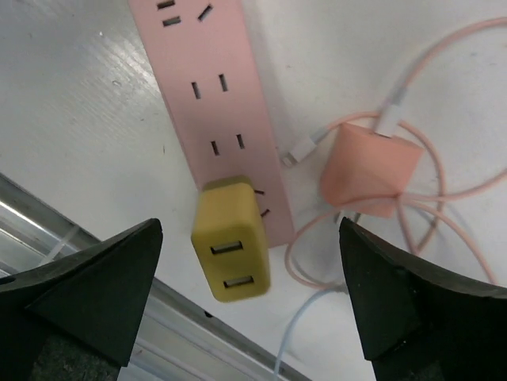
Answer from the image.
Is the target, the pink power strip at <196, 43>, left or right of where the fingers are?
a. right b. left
b.
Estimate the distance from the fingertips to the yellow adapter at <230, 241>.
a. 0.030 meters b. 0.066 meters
a.
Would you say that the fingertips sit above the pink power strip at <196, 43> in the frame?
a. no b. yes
a.
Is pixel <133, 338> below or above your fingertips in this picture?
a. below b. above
a.
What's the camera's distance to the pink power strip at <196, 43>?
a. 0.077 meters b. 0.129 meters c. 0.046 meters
b.
